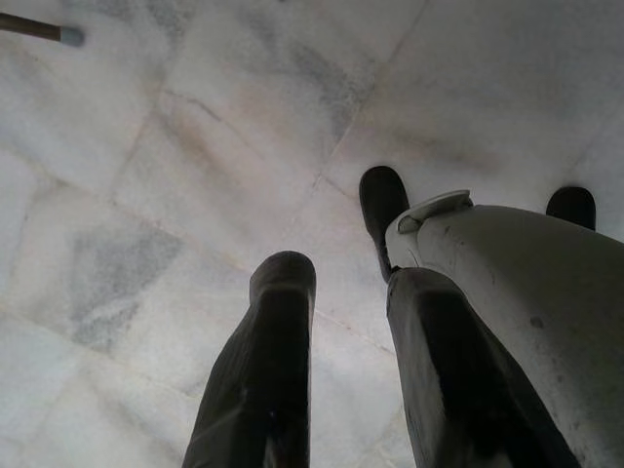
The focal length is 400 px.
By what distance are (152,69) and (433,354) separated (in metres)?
0.669

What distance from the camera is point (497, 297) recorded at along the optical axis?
14.2 centimetres

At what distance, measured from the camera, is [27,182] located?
65.6 cm

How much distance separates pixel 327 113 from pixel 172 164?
0.260 m

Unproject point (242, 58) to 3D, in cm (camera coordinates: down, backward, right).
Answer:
(-26.6, -59.9, -11.2)

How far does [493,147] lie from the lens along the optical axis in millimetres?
593

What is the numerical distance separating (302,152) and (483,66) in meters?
0.293

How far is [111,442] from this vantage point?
2.382 feet

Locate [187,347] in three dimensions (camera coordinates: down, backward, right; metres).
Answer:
(0.199, -0.685, -0.222)

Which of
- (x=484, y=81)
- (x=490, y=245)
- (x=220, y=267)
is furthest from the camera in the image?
(x=220, y=267)

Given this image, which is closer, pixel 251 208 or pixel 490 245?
pixel 490 245

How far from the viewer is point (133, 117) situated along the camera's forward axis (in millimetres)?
627

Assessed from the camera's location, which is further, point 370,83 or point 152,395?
point 152,395

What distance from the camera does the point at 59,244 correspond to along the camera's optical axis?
670 mm

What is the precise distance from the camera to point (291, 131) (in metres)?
0.612

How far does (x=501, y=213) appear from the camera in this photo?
0.205 m

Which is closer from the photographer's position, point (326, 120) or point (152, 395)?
point (326, 120)

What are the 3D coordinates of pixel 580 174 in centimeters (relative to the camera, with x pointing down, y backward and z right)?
(-8.8, -59.1, 39.8)

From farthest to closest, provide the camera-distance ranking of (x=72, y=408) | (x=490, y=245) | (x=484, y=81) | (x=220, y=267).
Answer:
1. (x=72, y=408)
2. (x=220, y=267)
3. (x=484, y=81)
4. (x=490, y=245)

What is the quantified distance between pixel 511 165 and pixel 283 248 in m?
0.374

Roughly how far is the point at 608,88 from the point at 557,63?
8.3 centimetres

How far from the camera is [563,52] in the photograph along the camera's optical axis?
1.858 feet

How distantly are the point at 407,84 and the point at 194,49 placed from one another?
1.074ft
